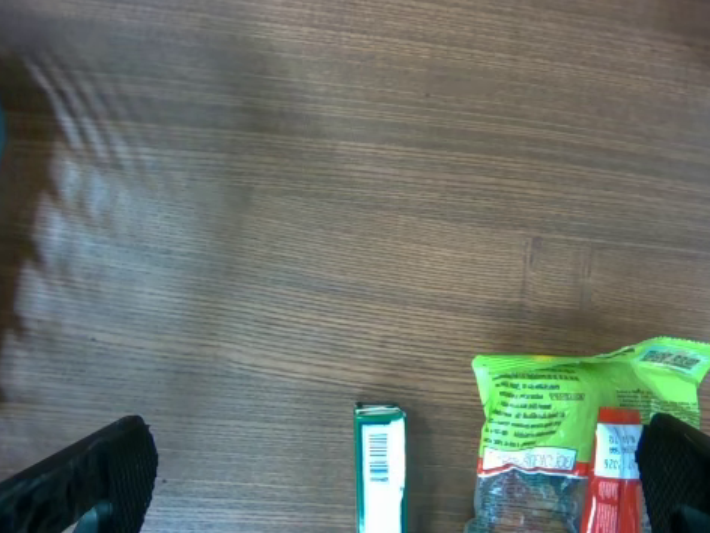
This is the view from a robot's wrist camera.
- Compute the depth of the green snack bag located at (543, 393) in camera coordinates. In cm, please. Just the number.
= 23.9
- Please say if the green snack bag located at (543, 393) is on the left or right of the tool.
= right
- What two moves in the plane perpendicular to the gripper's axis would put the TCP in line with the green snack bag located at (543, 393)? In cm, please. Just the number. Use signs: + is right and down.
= 7.1, 8.8
